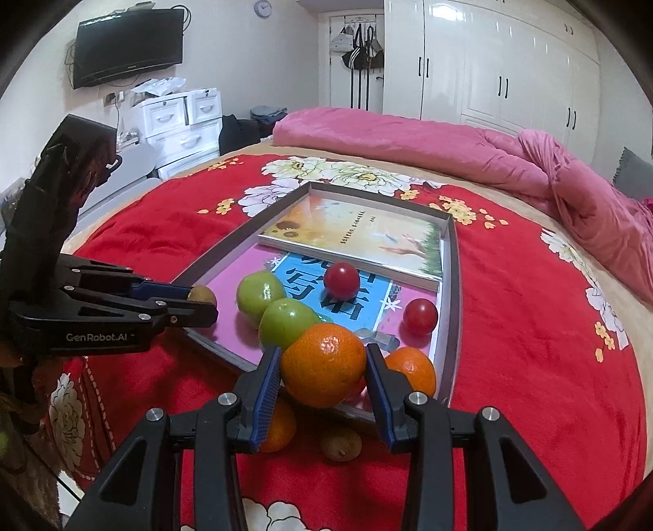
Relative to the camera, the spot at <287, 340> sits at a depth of 0.139 m.
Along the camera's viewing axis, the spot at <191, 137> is 1.115 m out.
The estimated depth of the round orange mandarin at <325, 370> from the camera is 0.097 m.
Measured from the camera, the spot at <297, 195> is 0.346 m away.
